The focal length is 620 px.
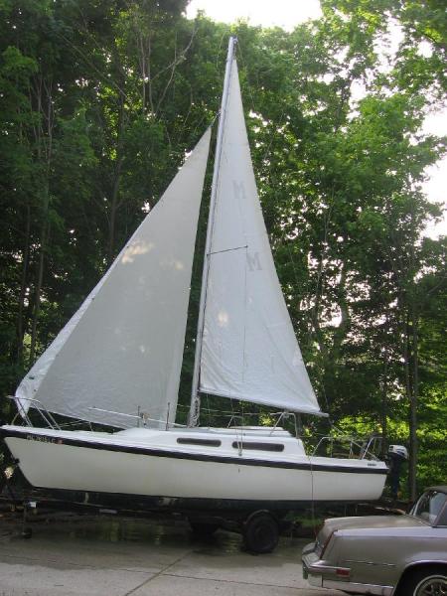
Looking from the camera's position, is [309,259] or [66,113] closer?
[66,113]

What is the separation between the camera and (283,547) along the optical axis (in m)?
10.7

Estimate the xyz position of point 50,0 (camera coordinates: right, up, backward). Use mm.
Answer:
(-3948, 6776, -14148)

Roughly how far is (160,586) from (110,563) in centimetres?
132

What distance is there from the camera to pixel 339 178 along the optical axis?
19.0 meters

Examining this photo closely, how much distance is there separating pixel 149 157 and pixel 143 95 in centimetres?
245

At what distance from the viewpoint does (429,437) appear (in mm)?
18156

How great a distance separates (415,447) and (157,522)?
7.55 metres

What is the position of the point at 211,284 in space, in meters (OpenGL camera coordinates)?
(-0.24, 0.26, -11.83)

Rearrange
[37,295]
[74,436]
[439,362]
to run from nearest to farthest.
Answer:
[74,436] < [37,295] < [439,362]

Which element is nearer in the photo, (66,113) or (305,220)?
(66,113)

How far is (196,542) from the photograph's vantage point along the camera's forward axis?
1062 cm

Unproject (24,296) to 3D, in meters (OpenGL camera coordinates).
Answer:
(-5.00, 0.04, -15.60)

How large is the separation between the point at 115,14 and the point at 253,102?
189 inches

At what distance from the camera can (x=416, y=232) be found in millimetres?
17391

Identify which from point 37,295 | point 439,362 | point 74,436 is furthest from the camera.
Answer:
point 439,362

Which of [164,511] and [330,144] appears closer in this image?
[164,511]

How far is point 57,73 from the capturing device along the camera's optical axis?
16406 mm

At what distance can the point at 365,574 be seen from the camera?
19.5 feet

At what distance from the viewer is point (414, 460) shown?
53.3 feet

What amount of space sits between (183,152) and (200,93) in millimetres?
2080

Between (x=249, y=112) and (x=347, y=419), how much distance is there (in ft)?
33.3

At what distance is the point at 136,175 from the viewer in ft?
55.5
